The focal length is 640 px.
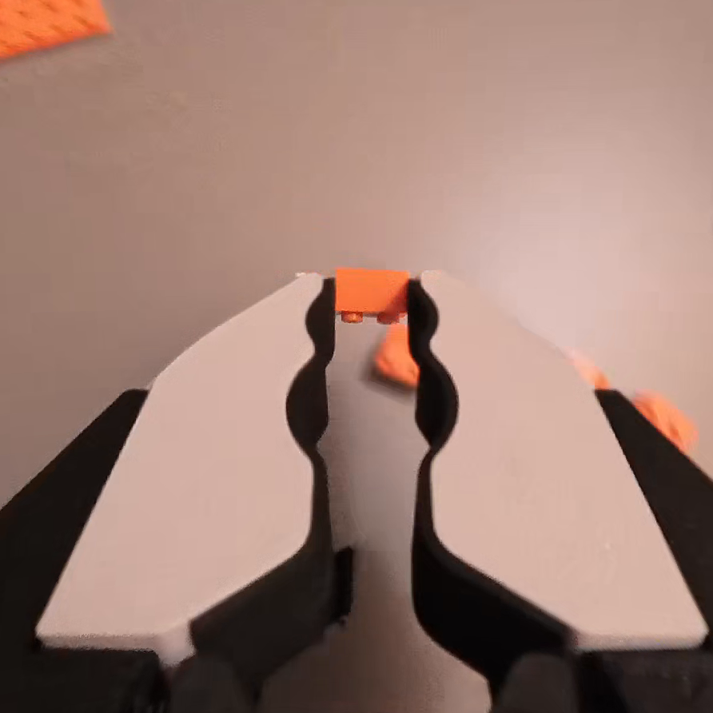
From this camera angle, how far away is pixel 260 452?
0.280ft

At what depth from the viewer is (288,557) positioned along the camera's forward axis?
0.072 metres

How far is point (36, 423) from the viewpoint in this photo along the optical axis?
176 mm

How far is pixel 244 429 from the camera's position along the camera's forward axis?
0.089 metres

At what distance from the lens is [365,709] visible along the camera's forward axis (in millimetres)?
169

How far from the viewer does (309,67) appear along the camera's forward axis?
202 mm

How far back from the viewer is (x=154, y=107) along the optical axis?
19.6 centimetres
